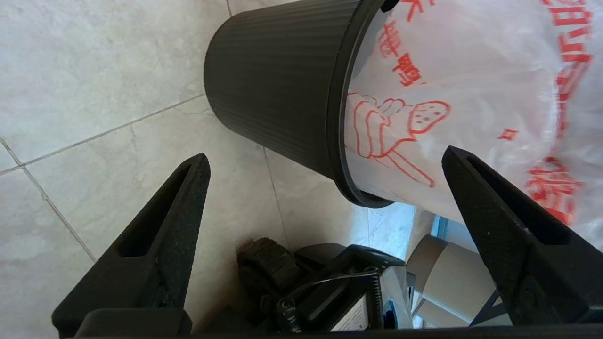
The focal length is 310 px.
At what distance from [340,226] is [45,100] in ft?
2.080

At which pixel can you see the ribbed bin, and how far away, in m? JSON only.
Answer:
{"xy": [273, 84], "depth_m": 0.305}

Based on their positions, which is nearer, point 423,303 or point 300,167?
point 300,167

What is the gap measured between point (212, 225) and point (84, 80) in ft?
0.892

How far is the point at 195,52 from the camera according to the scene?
40.6cm

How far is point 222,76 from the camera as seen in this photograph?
0.386 meters

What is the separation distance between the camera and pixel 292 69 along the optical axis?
0.281 m

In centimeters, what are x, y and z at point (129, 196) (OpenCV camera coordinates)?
(-22.3, 3.1, 40.4)

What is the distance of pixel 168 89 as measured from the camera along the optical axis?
1.308 feet

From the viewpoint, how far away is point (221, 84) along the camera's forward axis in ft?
1.287

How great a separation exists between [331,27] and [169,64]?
23.7 cm

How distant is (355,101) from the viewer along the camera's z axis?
261 millimetres

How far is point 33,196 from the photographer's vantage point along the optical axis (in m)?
0.334

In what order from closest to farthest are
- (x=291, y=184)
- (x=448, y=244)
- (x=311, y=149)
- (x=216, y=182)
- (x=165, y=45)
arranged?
(x=311, y=149) < (x=165, y=45) < (x=216, y=182) < (x=291, y=184) < (x=448, y=244)

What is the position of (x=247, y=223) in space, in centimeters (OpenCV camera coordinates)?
(-9.5, 9.3, 56.1)

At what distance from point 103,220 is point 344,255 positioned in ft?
1.149

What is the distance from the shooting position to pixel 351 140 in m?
0.278

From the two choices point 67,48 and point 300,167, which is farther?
point 300,167
